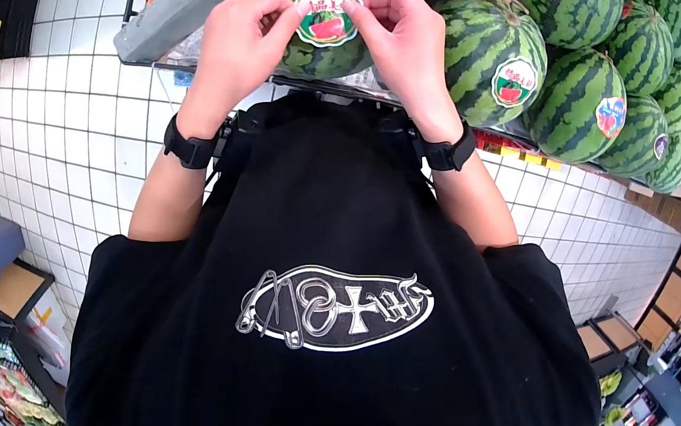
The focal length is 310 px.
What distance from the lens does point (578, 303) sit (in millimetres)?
2223

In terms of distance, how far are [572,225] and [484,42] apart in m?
2.193

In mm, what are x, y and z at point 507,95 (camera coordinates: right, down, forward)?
(204, -137, 317)

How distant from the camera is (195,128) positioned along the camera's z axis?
244 mm

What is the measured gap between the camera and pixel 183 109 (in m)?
0.243

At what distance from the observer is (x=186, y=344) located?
0.169 metres

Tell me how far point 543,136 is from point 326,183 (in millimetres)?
384

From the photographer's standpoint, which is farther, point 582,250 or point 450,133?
point 582,250

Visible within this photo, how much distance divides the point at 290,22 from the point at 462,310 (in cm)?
26.9

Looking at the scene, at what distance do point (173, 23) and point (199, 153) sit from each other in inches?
9.56

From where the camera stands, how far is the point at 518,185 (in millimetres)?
1608

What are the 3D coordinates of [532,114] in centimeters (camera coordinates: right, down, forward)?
(32.8, -15.8, 43.5)

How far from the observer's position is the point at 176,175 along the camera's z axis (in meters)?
0.268

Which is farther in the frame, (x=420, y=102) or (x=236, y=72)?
(x=420, y=102)

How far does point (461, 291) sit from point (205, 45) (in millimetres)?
292

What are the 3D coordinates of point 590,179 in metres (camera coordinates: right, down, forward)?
(1.784, -0.181, 1.681)

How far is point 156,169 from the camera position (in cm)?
27.4

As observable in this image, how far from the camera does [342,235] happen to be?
261 millimetres

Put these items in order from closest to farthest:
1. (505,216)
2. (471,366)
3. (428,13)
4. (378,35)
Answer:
1. (471,366)
2. (428,13)
3. (378,35)
4. (505,216)

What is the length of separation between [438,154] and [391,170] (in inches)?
3.19

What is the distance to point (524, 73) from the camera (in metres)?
0.295

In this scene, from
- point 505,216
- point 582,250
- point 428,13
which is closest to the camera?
point 428,13

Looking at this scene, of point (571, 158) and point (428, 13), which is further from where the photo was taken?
point (571, 158)
